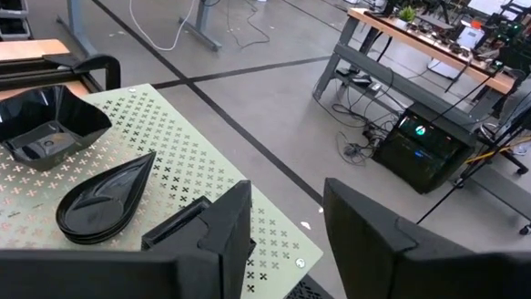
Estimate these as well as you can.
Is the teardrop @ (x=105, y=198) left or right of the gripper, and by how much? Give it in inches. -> Left: 5.3 inches.
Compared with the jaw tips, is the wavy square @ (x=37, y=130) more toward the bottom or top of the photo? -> Top.
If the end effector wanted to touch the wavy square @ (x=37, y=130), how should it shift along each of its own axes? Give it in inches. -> Left: 9.1 inches, down: 1.5 inches, forward: 7.2 inches.
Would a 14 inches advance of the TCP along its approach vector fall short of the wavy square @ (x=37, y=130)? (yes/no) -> No.
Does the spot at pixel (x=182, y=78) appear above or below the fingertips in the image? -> Above.
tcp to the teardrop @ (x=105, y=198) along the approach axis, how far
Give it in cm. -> 11.1 centimeters.
